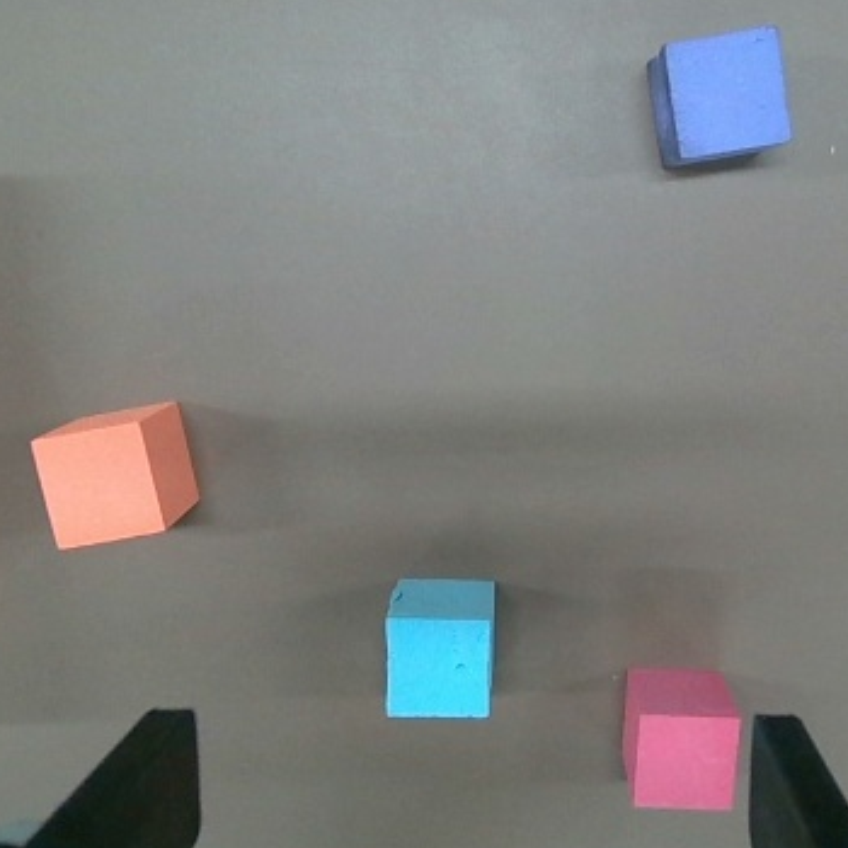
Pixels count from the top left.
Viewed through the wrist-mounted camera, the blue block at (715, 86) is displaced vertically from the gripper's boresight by 18.4 cm up.
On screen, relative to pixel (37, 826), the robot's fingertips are higher.
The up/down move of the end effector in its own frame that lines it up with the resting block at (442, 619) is 9.8 cm down.
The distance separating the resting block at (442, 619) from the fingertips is 35.9 cm.
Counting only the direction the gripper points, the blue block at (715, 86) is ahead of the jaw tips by 33.0 cm.
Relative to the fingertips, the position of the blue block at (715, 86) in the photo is higher.
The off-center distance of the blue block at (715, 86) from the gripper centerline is 10.0 cm to the right.
